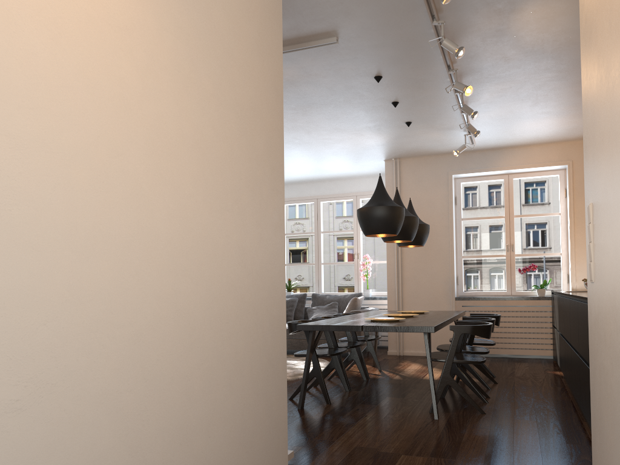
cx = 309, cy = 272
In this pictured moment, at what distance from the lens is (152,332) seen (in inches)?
66.6

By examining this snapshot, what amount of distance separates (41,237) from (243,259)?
1.03 metres

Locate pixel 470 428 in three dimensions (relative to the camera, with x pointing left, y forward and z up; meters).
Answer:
(-1.09, 3.64, -1.06)

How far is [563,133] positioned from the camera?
6459 mm

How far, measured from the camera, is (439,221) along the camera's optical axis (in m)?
7.40

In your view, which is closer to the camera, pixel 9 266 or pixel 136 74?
pixel 9 266

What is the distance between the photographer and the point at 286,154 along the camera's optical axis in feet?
23.9

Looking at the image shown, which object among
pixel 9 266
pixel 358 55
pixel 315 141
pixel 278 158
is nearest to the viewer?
pixel 9 266

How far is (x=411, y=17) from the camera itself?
362 centimetres

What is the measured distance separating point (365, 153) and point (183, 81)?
563 cm

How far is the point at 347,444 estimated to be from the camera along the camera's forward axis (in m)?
3.32

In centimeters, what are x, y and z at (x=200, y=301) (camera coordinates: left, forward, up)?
(40, 195, -11)

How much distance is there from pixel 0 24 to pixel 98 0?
370 mm

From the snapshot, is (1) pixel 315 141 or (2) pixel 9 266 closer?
(2) pixel 9 266

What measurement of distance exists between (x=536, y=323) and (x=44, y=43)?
6.76 m

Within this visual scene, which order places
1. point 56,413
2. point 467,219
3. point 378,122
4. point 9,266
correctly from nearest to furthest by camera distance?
point 9,266 < point 56,413 < point 378,122 < point 467,219

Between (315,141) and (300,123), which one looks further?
(315,141)

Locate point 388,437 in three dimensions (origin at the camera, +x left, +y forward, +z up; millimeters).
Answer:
(-506, 3453, -1062)

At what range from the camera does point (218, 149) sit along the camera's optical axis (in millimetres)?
2096

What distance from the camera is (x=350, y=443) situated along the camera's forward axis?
3.33m

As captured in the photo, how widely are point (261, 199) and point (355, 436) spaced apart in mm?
1817

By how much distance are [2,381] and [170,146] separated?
93cm

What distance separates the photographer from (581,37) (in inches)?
85.4
